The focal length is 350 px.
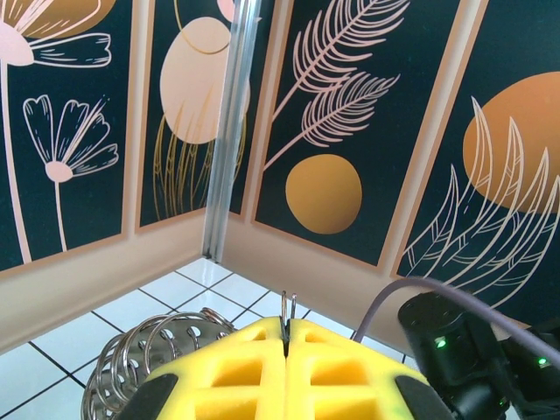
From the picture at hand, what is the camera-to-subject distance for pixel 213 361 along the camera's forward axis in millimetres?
70

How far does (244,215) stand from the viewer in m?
0.87

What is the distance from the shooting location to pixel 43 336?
1.729 ft

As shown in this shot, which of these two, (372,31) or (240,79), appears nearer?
(372,31)

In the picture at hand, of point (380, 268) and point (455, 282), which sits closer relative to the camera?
point (455, 282)

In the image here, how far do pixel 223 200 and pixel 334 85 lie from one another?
380 mm

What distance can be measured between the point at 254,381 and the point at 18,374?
21.59 inches

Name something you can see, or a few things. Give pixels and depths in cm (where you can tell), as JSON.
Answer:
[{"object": "grey cable", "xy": [412, 283]}, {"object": "aluminium post", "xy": [229, 131], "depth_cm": 81.2}]

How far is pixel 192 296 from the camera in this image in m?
0.69

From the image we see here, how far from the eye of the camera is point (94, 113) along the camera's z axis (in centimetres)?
52.7

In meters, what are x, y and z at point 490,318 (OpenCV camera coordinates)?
(0.173, 0.086, 0.279)

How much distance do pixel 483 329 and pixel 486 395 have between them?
0.06 metres

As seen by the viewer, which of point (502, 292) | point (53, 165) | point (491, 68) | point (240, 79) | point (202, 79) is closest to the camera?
point (53, 165)

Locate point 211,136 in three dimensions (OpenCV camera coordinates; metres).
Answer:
(-0.154, -0.172, 0.795)

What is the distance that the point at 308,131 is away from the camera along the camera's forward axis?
745 millimetres

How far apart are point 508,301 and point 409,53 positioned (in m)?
0.49

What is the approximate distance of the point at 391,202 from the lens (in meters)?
0.70

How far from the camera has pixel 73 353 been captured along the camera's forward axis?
20.04 inches
